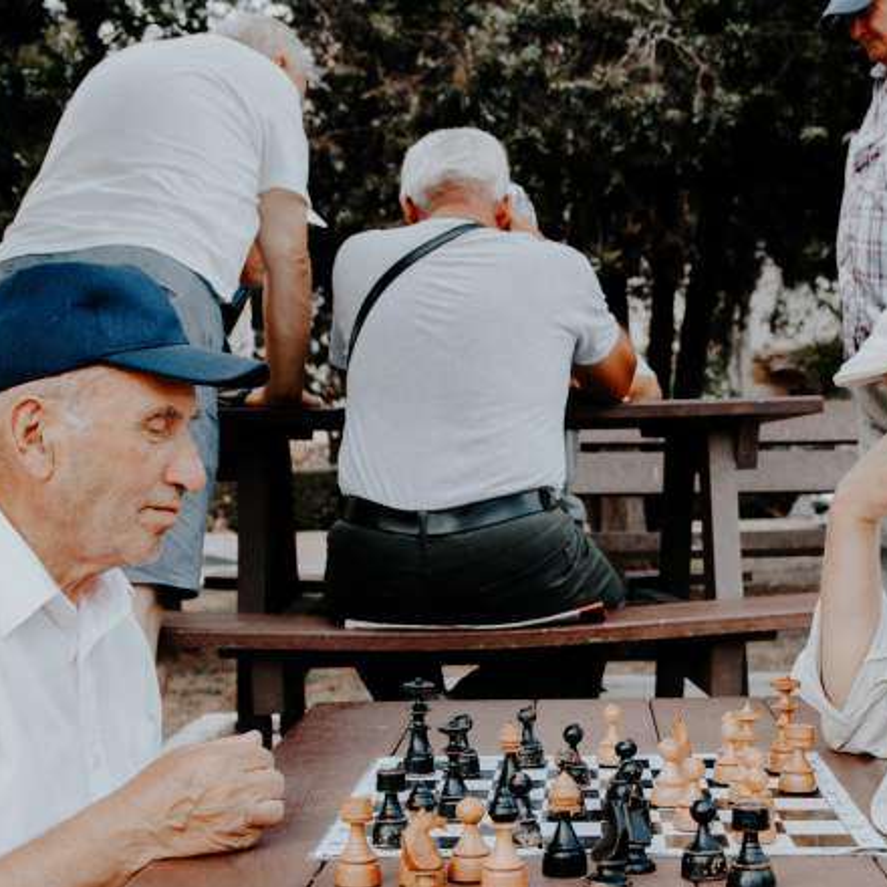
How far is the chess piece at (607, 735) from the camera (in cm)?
254.5
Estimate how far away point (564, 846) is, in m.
1.831
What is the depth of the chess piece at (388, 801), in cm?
198.9
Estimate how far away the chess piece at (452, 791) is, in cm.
221.5
